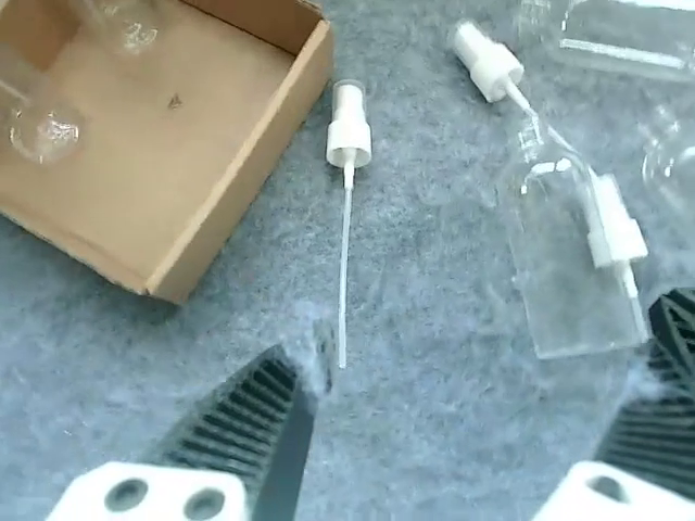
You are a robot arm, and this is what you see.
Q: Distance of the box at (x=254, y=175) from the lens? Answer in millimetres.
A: I'd say 238 millimetres.
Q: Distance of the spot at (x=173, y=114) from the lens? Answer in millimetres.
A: I'd say 269 millimetres.
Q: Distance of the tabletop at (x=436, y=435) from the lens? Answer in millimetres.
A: I'd say 228 millimetres.
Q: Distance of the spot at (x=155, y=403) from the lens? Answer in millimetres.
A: I'd say 234 millimetres.
